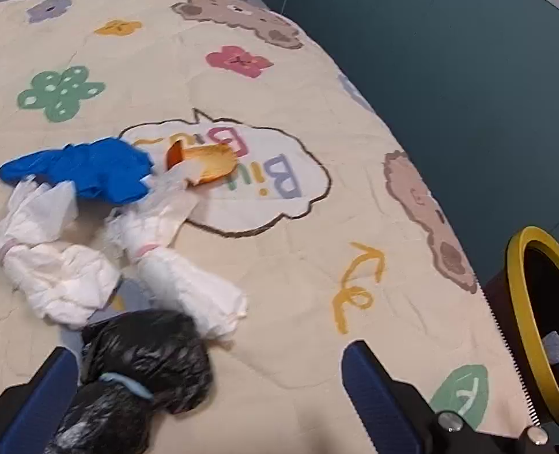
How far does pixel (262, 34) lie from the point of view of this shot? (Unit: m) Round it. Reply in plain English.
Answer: Looking through the camera, pixel (262, 34) is about 0.49 m away.
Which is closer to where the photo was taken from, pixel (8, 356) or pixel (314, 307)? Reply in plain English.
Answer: From the camera's viewpoint, the closer of pixel (8, 356) and pixel (314, 307) is pixel (8, 356).
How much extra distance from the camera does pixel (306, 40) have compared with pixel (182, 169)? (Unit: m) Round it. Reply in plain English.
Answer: The depth of pixel (306, 40) minus the depth of pixel (182, 169) comes out to 0.32 m.
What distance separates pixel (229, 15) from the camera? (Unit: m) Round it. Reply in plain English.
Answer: Looking through the camera, pixel (229, 15) is about 0.51 m away.
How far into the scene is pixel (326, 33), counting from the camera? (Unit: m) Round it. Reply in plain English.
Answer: The camera is separated from pixel (326, 33) by 1.22 m.
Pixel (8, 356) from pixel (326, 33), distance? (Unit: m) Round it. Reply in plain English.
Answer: A straight line from pixel (8, 356) to pixel (326, 33) would be 1.40 m long.
